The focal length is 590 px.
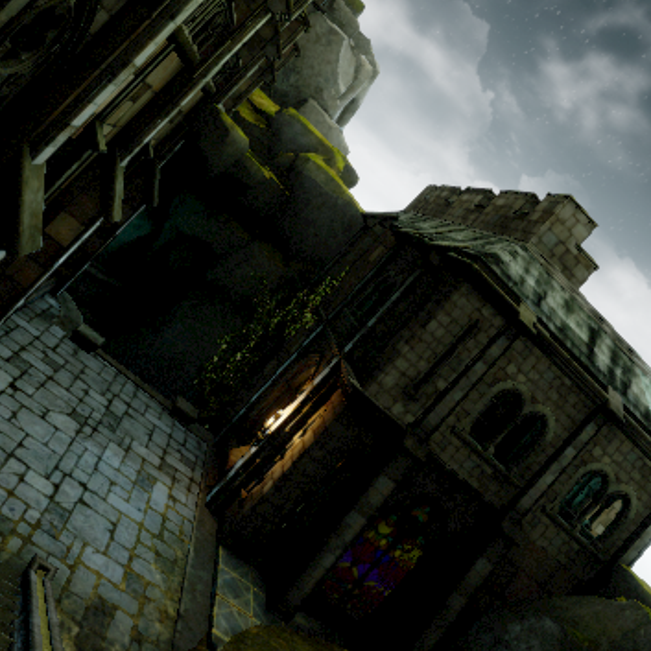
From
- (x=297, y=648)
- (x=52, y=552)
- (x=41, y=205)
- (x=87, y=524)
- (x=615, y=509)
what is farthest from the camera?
(x=615, y=509)

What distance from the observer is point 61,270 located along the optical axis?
21140 mm

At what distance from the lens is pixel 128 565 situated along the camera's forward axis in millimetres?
13556

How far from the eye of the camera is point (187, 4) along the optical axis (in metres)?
8.81

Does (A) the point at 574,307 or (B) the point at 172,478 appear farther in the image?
(B) the point at 172,478

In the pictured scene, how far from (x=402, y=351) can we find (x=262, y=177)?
12.5 meters

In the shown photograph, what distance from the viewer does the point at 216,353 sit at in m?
25.3

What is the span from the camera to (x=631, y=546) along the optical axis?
17.1m

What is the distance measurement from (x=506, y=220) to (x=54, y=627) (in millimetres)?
15349

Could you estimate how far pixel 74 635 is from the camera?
11.2 metres

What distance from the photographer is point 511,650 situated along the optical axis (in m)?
15.1

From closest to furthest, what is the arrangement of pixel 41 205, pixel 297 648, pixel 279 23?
pixel 41 205 < pixel 297 648 < pixel 279 23

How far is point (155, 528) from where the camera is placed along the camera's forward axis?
15.3 metres

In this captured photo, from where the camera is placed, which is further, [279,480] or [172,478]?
[172,478]

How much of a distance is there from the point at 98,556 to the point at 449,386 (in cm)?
862

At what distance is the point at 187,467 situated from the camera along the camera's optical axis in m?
18.7

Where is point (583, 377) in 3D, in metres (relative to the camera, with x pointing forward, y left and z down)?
(15.44, -7.04, 1.36)

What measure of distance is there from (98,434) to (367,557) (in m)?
11.2

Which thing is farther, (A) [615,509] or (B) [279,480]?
(A) [615,509]

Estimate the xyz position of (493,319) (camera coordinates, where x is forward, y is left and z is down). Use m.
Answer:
(15.15, -4.48, -0.19)

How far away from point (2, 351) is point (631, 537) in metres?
18.1

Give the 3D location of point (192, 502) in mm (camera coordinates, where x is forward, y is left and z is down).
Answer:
(17400, 3457, 4702)

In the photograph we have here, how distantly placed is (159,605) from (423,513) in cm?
1838
